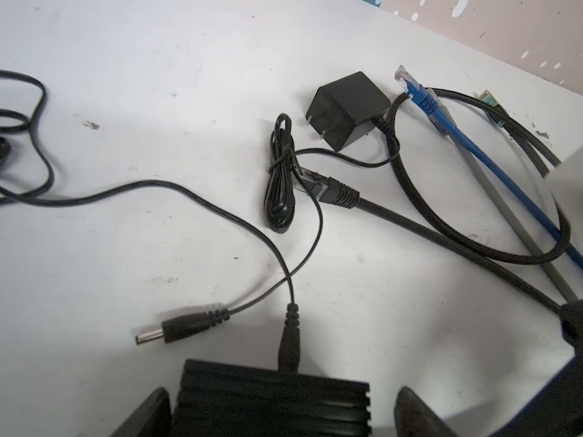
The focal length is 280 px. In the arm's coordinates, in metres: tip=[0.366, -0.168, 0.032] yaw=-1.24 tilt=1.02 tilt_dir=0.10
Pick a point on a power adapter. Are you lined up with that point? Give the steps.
Power adapter: pixel (348, 107)
Spot straight below the gripper: (279, 402)
Offset right in the image ≈ 0.045 m
Offset up in the image ≈ 0.155 m
Image right, in the arm's axes = (cos(yaw), sin(yaw)) = (cos(-1.24), sin(-1.24)) = (0.325, -0.946)
Image up, in the arm's axes = (-sin(yaw), cos(yaw)) = (0.946, 0.325)
Move = offset right × image right + offset up × image up = 0.045 × (0.325, -0.946) + 0.155 × (0.946, 0.325) = (0.161, 0.008) m
Goal = tip + move = (0.366, -0.168) + (0.161, 0.008) = (0.527, -0.160) m
Distance to move = √(0.161² + 0.008²) = 0.161 m
Lined up (within 0.02 m)? 0.161 ≥ 0.02, so no
